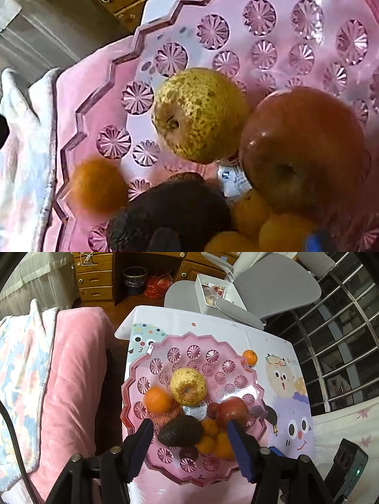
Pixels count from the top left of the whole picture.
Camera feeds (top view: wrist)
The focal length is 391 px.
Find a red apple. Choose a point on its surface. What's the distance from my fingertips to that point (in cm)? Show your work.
Where the fingertips would meet: pixel (245, 245), depth ≈ 12.9 cm
Red apple: pixel (300, 151), depth ≈ 18.6 cm
Forward = object depth - fingertip depth = 18.6 - 12.9 = 5.7 cm
Right of the fingertips ≈ 2.7 cm
Down from the fingertips ≈ -3.0 cm
Straight-line distance = √(forward² + right² + down²) = √(5.7² + 2.7² + (-3.0)²) = 7.0 cm
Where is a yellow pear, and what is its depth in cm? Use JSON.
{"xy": [199, 114], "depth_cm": 25.4}
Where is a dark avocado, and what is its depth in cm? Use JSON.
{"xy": [171, 216], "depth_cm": 22.7}
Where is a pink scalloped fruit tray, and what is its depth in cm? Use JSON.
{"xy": [367, 17], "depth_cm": 22.0}
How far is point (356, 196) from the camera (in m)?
0.206
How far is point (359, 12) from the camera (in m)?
0.226
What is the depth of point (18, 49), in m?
1.360
